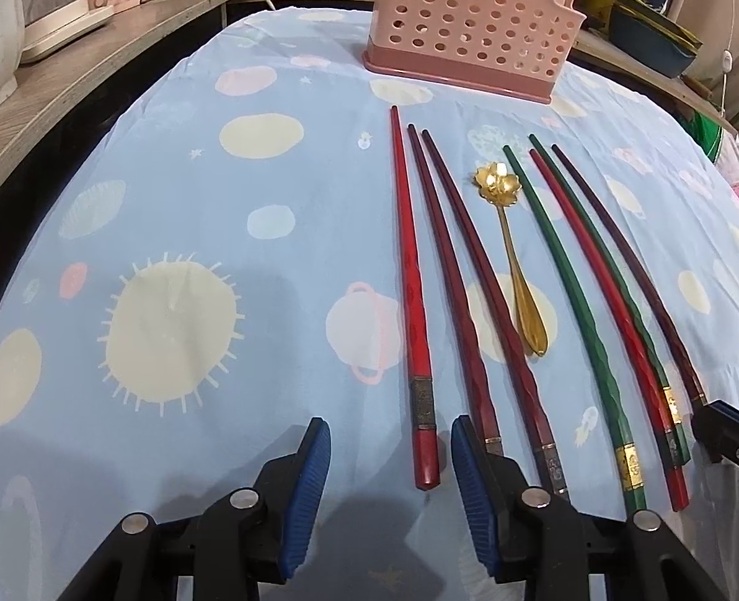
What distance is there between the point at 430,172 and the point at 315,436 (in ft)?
0.524

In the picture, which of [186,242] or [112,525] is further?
[186,242]

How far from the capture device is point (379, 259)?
0.168 meters

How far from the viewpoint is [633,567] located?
4.7cm

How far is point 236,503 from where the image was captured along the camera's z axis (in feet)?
0.239

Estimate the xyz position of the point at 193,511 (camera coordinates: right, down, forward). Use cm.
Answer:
(-5.9, 6.8, 10.2)

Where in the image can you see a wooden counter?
(17, 128)

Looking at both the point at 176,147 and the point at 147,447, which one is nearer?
the point at 147,447

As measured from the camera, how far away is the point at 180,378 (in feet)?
0.417

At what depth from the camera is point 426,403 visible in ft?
0.431

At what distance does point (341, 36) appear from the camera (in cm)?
33.4

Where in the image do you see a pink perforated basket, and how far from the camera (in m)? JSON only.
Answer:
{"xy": [468, 28], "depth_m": 0.250}

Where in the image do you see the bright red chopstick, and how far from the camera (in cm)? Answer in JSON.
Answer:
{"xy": [410, 295], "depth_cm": 15.6}

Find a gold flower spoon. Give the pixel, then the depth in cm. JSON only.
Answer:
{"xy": [519, 270], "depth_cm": 17.4}

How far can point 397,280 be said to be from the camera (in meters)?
0.162

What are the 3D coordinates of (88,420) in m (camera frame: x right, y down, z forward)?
(-0.109, 0.043, 0.112)

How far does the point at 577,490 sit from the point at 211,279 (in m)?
0.171

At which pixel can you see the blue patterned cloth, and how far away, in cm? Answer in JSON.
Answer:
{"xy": [171, 184], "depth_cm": 18.4}

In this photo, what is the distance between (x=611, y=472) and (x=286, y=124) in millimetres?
257

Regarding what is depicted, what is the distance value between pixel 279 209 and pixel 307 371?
85mm

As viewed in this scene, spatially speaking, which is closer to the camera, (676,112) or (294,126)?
(294,126)

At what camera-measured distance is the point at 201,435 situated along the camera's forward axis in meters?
0.117
